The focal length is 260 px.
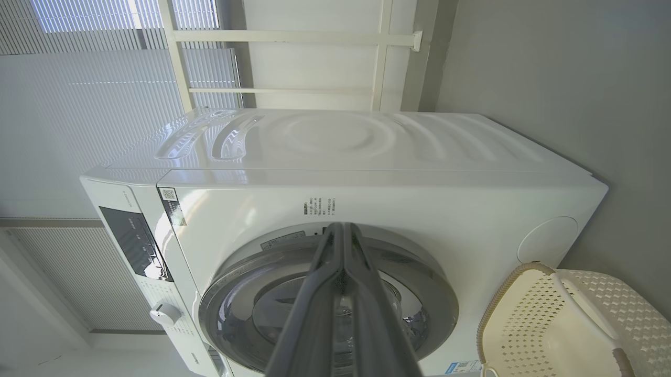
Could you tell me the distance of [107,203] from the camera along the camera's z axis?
0.357 meters

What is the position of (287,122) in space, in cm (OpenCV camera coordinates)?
(-10.9, -14.5, 56.7)

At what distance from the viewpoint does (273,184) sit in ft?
1.142

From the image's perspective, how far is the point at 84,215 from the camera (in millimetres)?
1317

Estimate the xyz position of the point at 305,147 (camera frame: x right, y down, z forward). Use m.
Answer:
(-0.055, -0.071, 0.449)

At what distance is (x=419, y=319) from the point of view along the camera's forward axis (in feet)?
1.500

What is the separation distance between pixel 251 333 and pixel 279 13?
1.037m

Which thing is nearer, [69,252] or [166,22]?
[166,22]

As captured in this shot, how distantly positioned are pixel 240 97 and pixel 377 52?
58.8cm

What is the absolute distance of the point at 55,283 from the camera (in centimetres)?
149.0

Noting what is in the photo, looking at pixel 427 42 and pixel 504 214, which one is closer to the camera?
pixel 504 214

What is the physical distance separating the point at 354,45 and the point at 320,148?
2.385 feet

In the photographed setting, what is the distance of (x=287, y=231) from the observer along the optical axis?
383 millimetres

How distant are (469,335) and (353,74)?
3.121ft

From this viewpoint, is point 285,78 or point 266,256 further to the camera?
point 285,78

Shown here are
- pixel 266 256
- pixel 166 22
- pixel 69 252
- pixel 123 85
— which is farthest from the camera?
pixel 69 252

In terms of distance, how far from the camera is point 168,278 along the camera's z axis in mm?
433

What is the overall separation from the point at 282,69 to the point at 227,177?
0.804 m

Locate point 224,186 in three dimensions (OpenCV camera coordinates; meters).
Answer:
(-0.153, -0.001, 0.346)

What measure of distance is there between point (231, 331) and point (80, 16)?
1.276 metres

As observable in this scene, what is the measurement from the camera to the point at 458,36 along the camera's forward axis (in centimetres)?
81.2

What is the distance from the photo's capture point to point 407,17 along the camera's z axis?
3.203 ft

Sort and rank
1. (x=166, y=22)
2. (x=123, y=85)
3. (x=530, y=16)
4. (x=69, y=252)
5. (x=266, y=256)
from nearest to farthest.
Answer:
(x=266, y=256)
(x=530, y=16)
(x=166, y=22)
(x=123, y=85)
(x=69, y=252)
